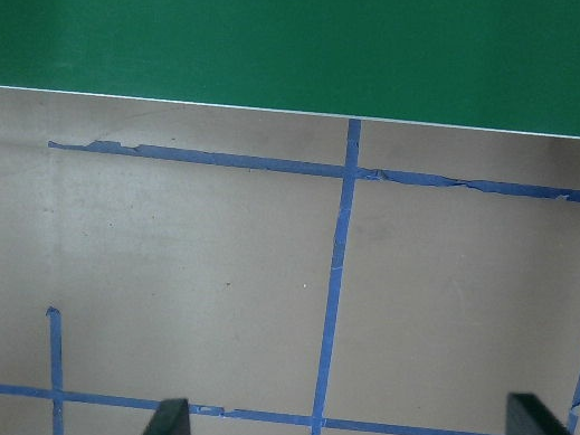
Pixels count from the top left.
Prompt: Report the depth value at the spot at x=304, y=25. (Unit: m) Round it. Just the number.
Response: 0.33

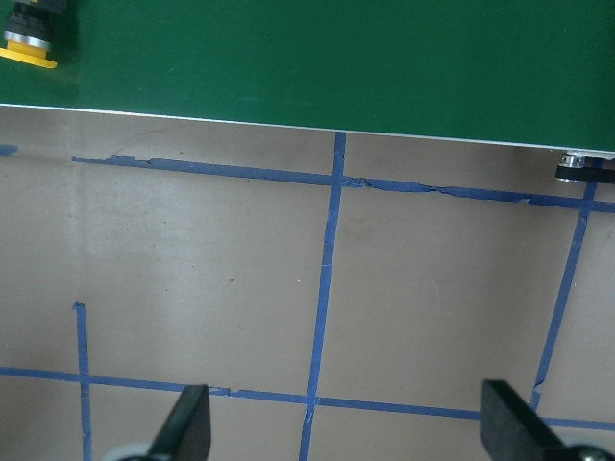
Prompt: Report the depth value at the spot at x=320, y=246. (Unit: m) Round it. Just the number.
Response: 0.44

